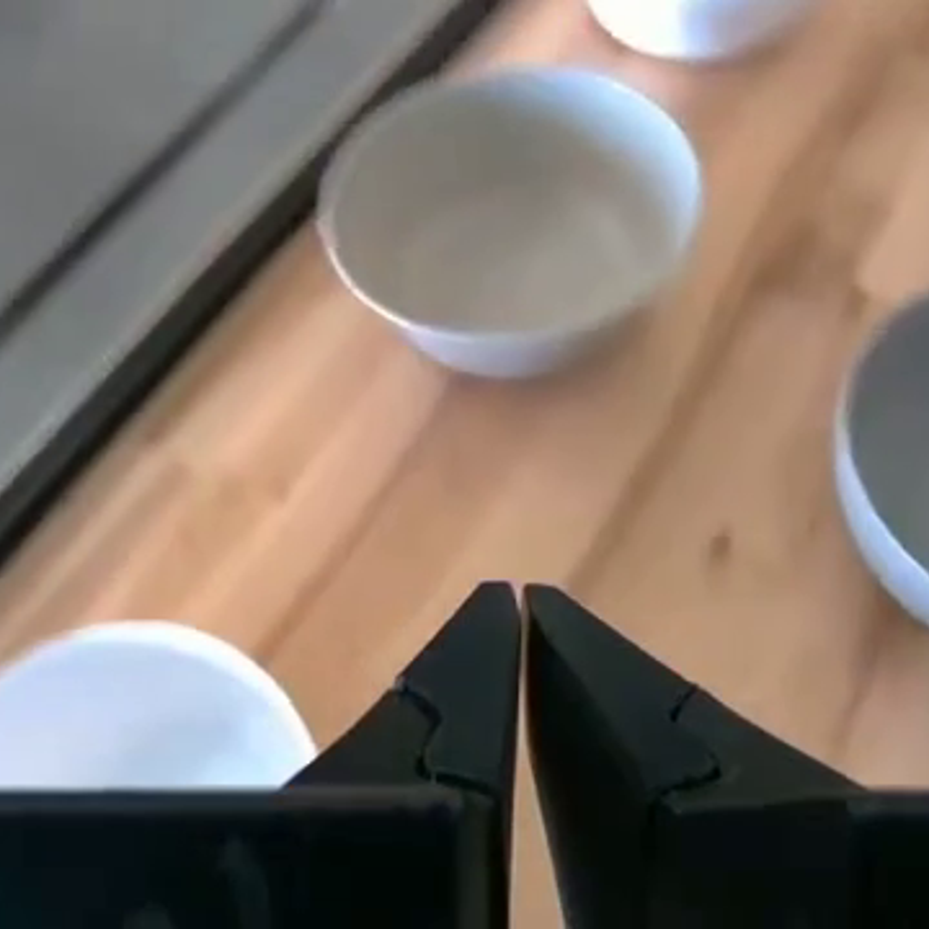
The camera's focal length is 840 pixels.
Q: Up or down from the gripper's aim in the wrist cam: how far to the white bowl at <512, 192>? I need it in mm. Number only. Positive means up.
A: 45
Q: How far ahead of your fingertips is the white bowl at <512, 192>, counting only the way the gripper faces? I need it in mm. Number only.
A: 387
